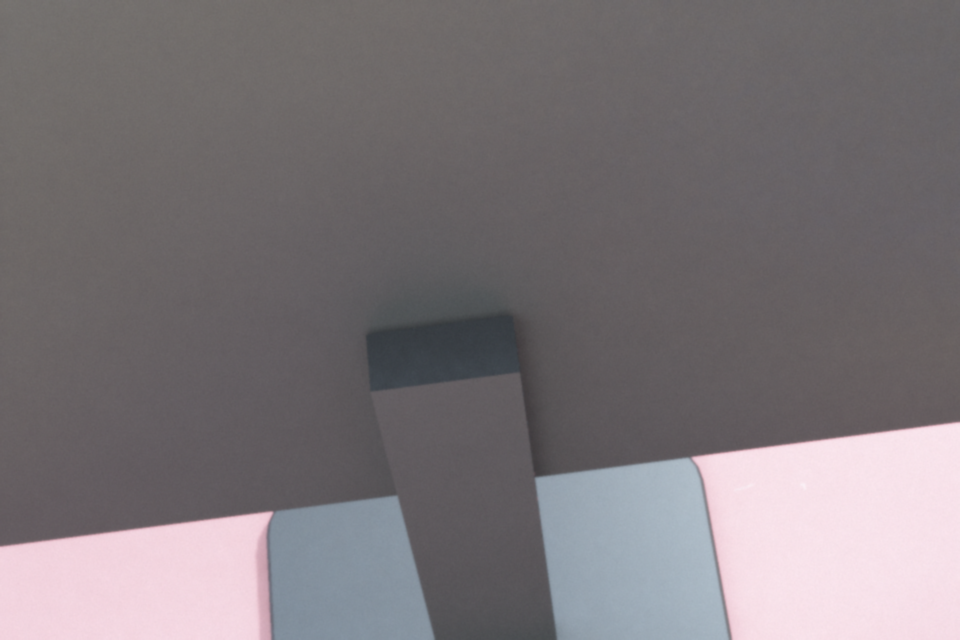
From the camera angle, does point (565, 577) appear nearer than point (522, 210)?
No

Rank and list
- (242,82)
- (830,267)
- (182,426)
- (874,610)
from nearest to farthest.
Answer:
(242,82) < (830,267) < (182,426) < (874,610)

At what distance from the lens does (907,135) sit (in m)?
0.70

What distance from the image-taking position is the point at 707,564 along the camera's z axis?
1.00m

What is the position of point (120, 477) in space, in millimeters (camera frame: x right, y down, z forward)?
(-146, 64, 843)

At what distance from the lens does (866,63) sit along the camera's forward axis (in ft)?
2.19

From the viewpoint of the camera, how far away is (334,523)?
1.03 m

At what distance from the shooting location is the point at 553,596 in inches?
39.40

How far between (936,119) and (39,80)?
295 mm

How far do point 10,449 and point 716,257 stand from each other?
288mm

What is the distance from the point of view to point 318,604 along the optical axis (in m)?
1.01

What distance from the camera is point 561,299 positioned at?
76.5cm

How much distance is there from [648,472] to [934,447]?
0.473 feet

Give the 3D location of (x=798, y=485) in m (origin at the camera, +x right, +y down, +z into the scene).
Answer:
(0.159, 0.082, 1.033)

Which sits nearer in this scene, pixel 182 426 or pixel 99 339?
pixel 99 339

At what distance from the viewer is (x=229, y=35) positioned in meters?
0.63

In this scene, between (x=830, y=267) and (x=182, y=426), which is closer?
(x=830, y=267)

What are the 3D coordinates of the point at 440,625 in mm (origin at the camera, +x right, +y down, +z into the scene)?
(-18, 137, 929)

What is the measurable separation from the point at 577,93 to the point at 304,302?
14.3 cm

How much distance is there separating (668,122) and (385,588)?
15.64 inches

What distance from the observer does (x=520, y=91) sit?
662 mm

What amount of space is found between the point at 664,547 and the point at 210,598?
0.741 feet

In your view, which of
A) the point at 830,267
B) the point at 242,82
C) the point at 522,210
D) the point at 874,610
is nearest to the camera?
the point at 242,82
